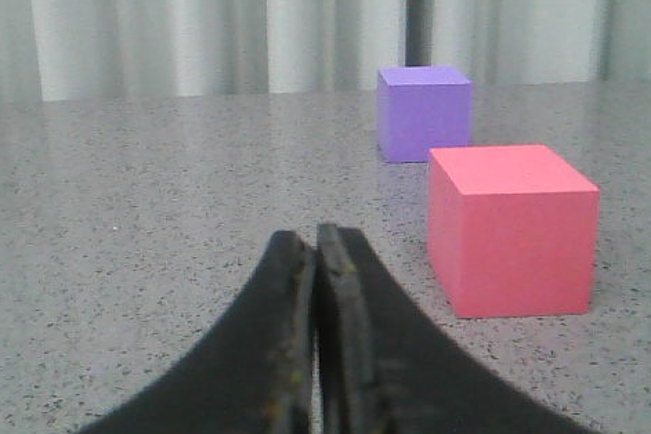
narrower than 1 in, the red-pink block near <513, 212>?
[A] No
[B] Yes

[A] No

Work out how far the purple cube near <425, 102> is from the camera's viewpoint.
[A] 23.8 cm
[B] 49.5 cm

[B] 49.5 cm

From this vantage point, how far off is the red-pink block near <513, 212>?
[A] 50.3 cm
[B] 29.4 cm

[B] 29.4 cm

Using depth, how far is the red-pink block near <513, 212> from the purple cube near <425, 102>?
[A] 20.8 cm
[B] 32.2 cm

[A] 20.8 cm

